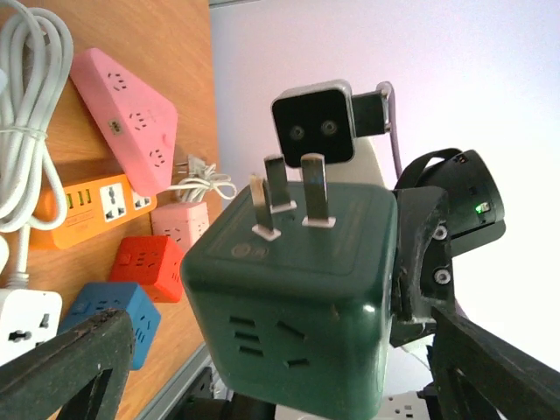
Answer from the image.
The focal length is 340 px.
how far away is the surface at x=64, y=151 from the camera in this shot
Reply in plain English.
It's roughly 313 millimetres from the lens.
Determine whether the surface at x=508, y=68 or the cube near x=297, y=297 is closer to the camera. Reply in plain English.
The cube near x=297, y=297, it seems.
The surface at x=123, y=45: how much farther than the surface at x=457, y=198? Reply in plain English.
Approximately 172 millimetres.
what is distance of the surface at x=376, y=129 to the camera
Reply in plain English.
Roughly 185 millimetres.
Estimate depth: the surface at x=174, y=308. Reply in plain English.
It's 501 millimetres away.
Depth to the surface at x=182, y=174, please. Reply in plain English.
532 millimetres from the camera.
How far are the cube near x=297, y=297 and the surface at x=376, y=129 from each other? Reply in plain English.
Looks like 132 millimetres.
